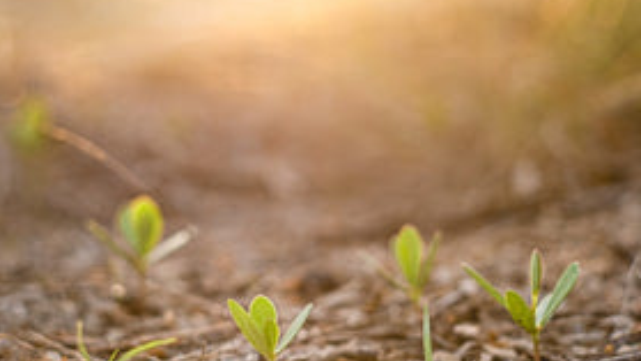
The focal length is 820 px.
Input: how long is the seedling leaf at pixel x=557, y=295 actually, not in the image
(in cm) Tell me briefly.
Output: 1.9 centimeters, roughly.
